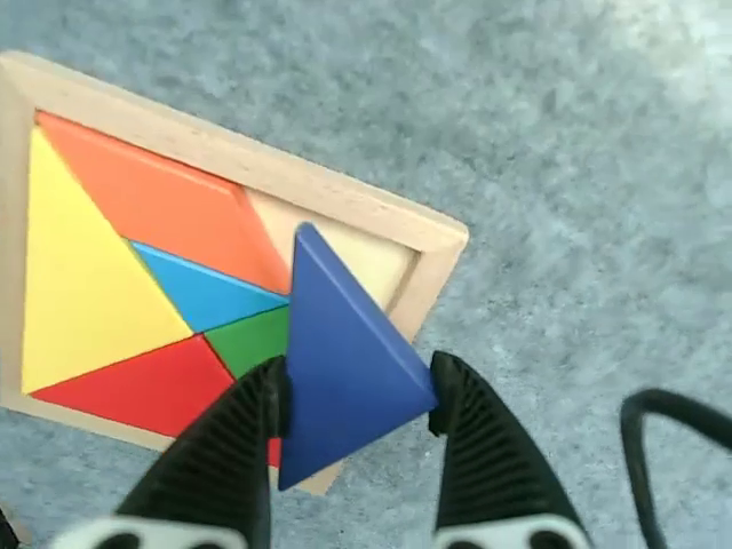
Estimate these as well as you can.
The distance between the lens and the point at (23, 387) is seventeen centimetres.
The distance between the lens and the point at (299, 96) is thirteen centimetres.
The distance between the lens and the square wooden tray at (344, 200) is thirteen centimetres.
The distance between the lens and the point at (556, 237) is fifteen centimetres.
